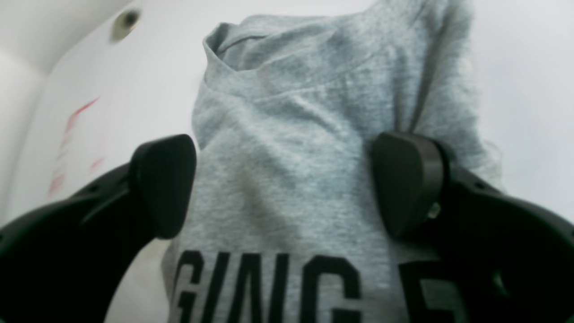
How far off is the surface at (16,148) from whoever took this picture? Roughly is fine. 0.35 m or so.
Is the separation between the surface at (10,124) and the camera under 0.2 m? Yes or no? no
